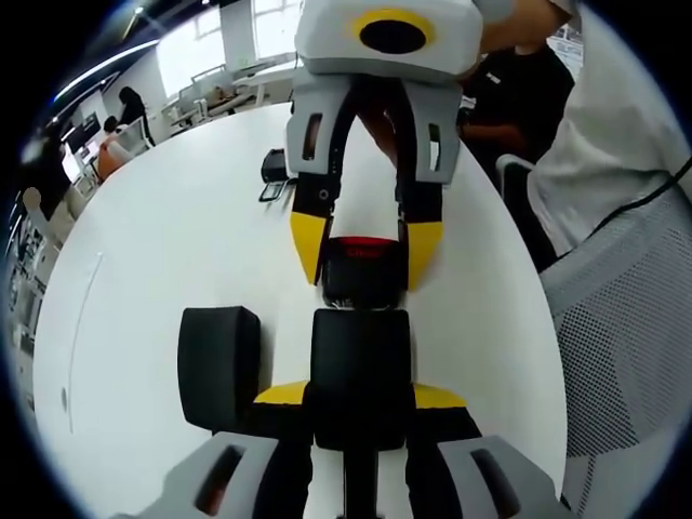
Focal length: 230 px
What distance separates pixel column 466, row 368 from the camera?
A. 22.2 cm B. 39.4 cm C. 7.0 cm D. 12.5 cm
D
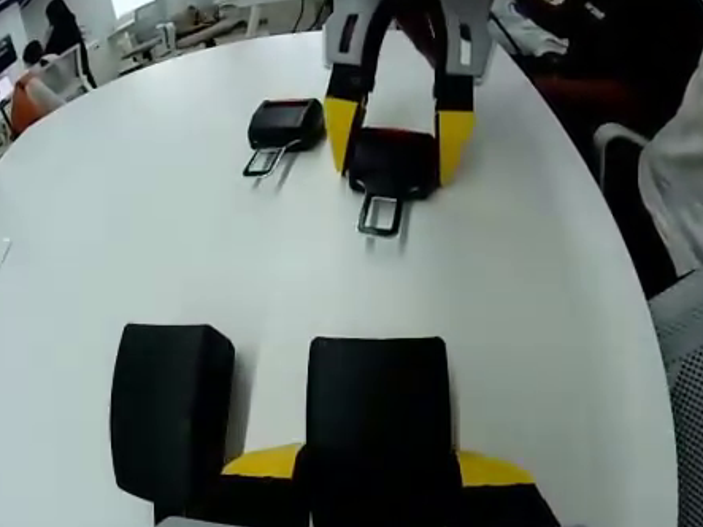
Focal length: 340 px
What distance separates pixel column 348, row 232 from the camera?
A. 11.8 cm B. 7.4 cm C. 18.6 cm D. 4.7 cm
C
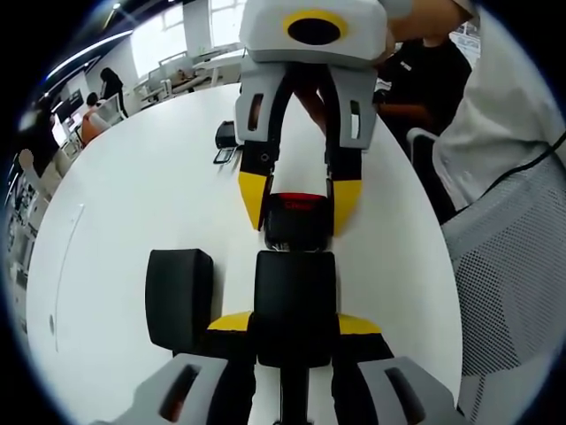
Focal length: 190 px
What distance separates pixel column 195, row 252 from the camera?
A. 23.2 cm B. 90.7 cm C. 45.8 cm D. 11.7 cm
D
